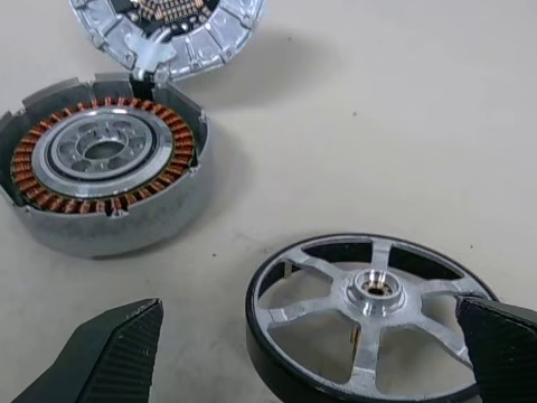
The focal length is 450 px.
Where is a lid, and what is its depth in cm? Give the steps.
Position in the image: (166, 36)
Opposite edges: (91, 37), (250, 37)
Apparent size = 250 - 91 = 159 px
Actual size ≈ 7.5 cm
Distance from the camera = focal length × actual size / apparent size = 450 × 7.5 / 159 = 21.2 cm
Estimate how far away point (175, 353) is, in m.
0.160
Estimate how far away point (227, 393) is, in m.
0.151
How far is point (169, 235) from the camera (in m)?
0.186
